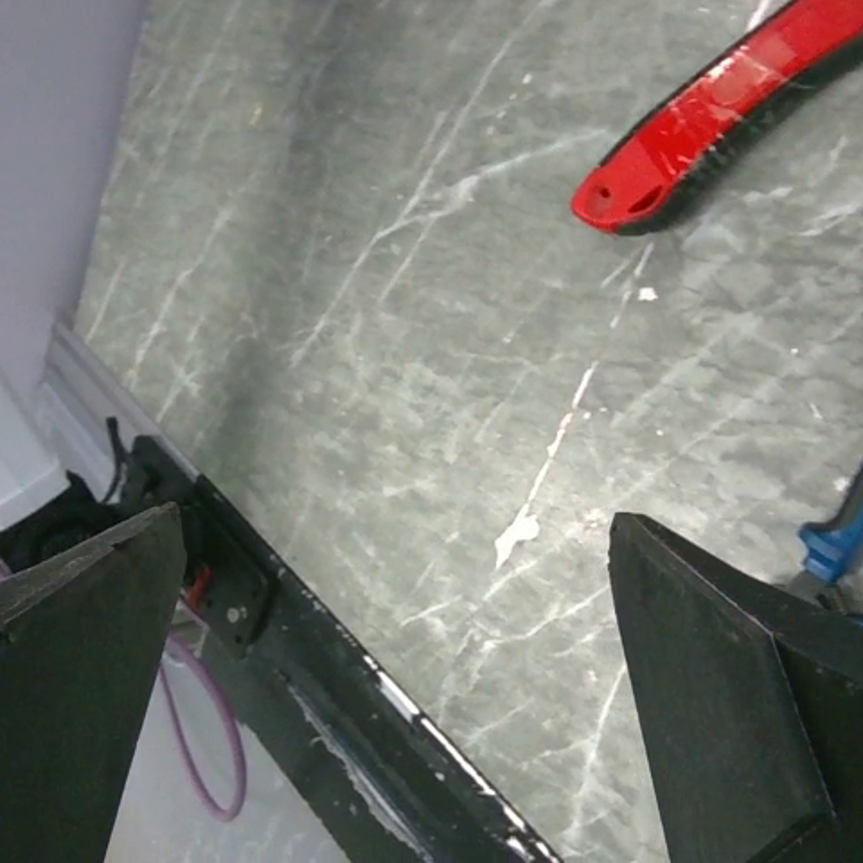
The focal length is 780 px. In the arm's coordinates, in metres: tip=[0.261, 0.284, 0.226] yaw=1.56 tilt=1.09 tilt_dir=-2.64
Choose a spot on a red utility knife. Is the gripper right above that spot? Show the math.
Red utility knife: pixel (702, 144)
Spot straight below the gripper: (786, 482)
Gap right in the picture: about -0.021 m
Gap up in the picture: about 0.131 m
Picture right, in the arm's axes = (cos(yaw), sin(yaw)) = (cos(1.56), sin(1.56)) = (0.011, 1.000)
Picture up, in the arm's axes = (-sin(yaw), cos(yaw)) = (-1.000, 0.011)
Move = gap right * picture right + gap up * picture up = -0.021 * (0.011, 1.000) + 0.131 * (-1.000, 0.011) = (-0.131, -0.020) m
Goal = tip + move = (0.261, 0.284) + (-0.131, -0.020) = (0.130, 0.264) m
Distance to move = sqrt((-0.131)^2 + (-0.020)^2) = 0.133 m
Lined up (within 0.02 m)? 0.133 >= 0.02, so no
